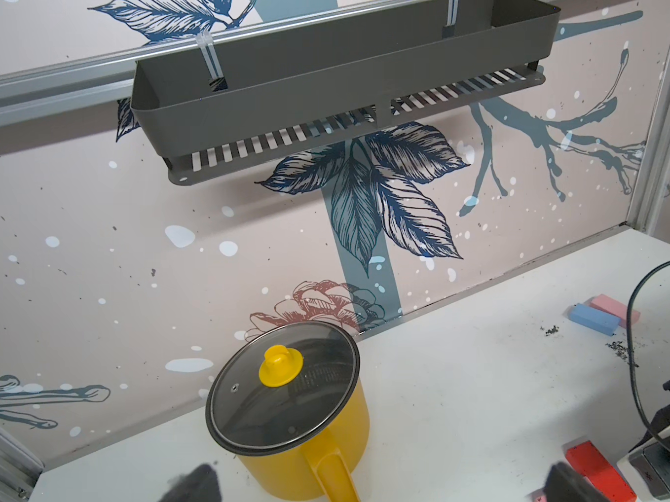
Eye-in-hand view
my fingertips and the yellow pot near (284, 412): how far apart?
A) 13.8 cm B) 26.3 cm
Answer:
B
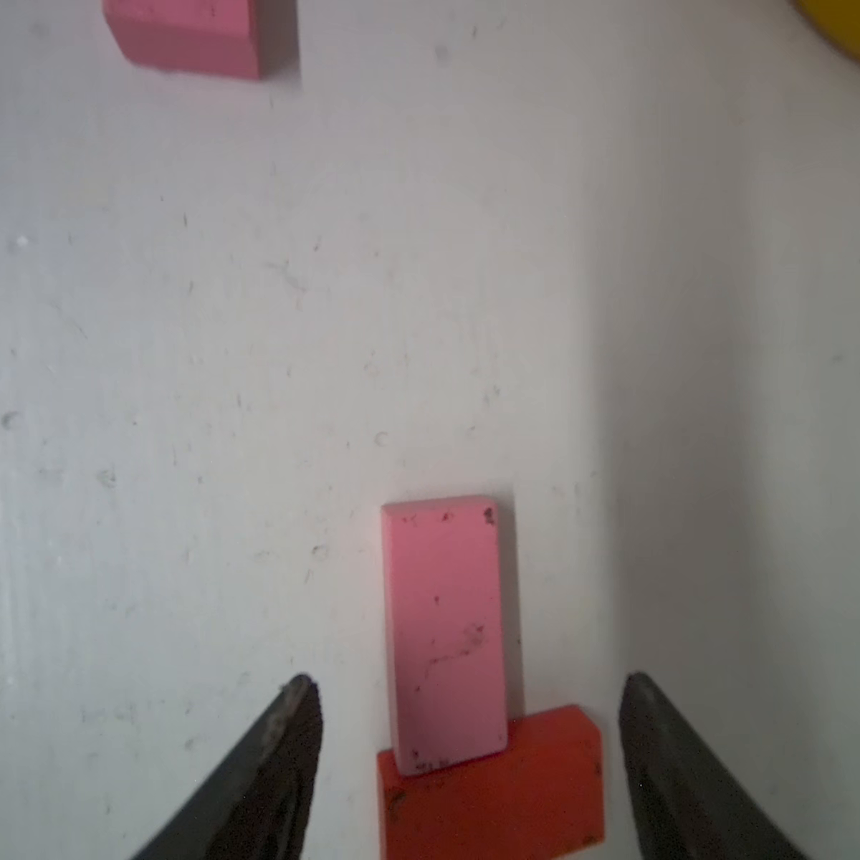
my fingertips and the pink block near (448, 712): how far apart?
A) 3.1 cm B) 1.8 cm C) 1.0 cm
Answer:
A
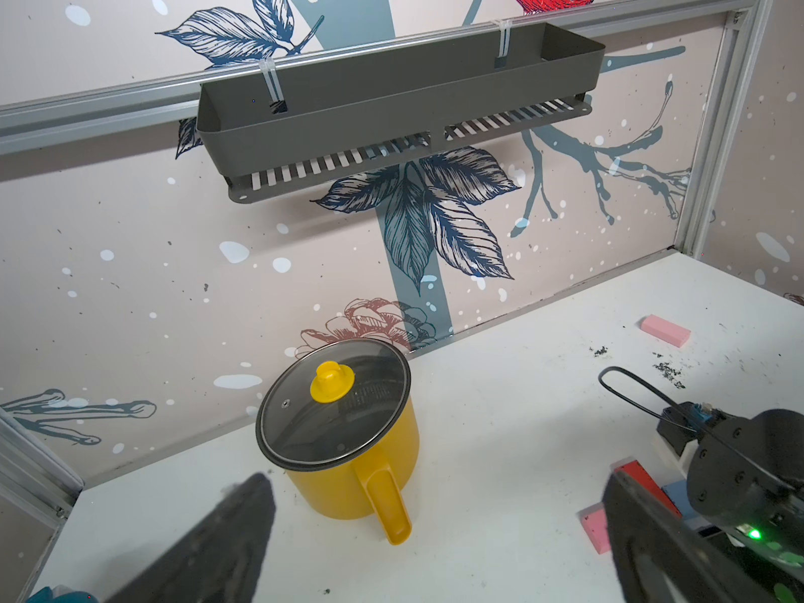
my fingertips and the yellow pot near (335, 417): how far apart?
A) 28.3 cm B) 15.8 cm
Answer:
A
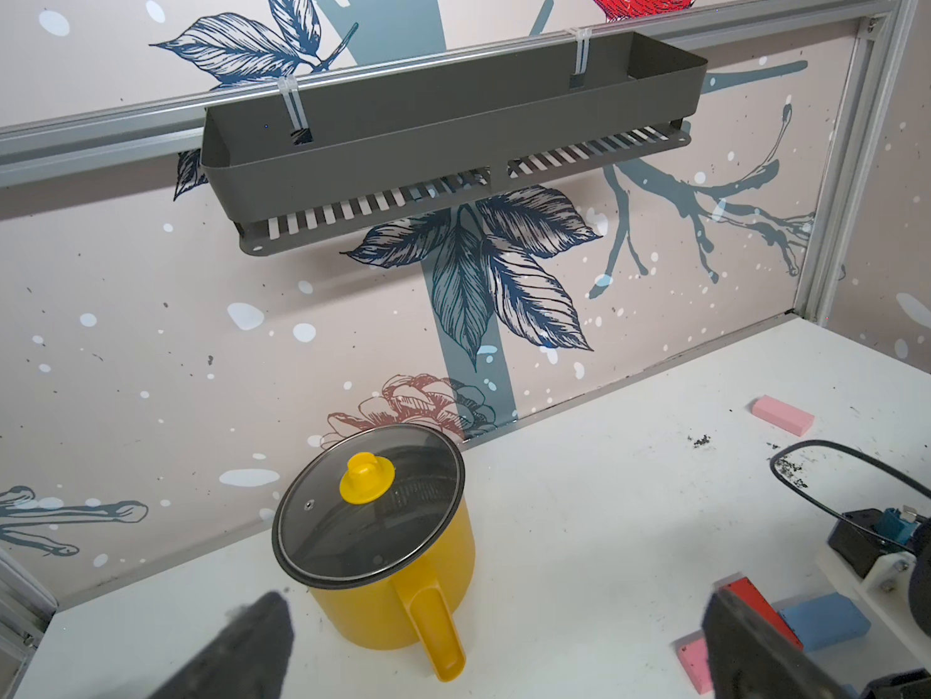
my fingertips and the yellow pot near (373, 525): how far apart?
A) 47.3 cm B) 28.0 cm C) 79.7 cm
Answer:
B
